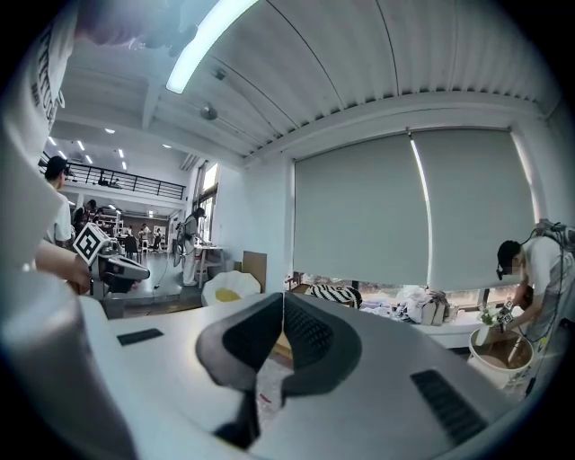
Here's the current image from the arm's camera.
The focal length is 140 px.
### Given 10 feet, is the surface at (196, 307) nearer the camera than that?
Yes.

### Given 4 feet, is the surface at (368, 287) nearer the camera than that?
No.

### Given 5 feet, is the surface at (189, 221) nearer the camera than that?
No.

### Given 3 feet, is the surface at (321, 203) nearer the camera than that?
No.

